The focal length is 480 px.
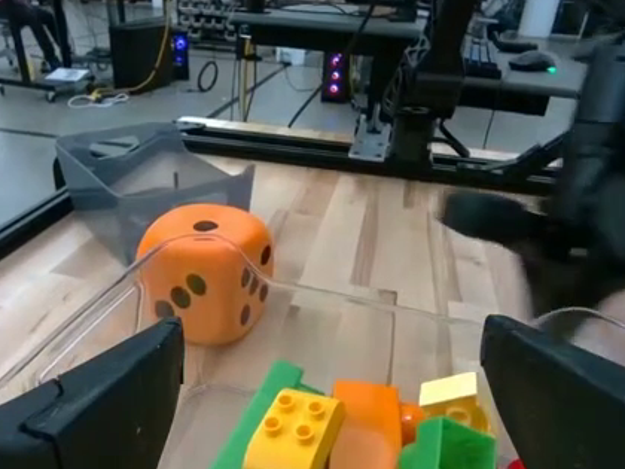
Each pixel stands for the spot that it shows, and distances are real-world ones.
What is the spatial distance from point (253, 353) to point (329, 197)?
0.294 meters

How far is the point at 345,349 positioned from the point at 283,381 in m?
0.095

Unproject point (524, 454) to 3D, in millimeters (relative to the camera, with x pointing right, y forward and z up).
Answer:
(40, 92, -42)

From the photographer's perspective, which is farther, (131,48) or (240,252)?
(131,48)

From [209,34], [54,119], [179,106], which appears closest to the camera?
[54,119]

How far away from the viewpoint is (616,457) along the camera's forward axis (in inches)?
2.72

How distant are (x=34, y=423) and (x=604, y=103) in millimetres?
339

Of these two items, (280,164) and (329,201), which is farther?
(280,164)

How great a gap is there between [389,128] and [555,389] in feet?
2.330

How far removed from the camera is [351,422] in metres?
0.253

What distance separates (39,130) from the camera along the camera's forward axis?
3272mm

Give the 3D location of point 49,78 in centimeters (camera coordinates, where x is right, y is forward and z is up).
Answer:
(-216.0, 390.0, 128.4)

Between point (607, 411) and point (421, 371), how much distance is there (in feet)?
0.938

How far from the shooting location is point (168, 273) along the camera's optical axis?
32.2 centimetres

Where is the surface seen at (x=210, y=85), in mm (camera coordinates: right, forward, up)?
(-946, 4466, 1372)

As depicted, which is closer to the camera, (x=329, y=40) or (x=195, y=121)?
(x=195, y=121)

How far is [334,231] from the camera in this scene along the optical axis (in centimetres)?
52.7

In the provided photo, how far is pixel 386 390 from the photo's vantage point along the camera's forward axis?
0.277 meters

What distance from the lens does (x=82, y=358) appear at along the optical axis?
0.328 m

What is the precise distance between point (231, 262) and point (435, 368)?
16.5cm

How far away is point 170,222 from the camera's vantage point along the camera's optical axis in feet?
1.140

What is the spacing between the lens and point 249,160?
2.300 feet

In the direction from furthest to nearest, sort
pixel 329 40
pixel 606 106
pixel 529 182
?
pixel 329 40 → pixel 529 182 → pixel 606 106
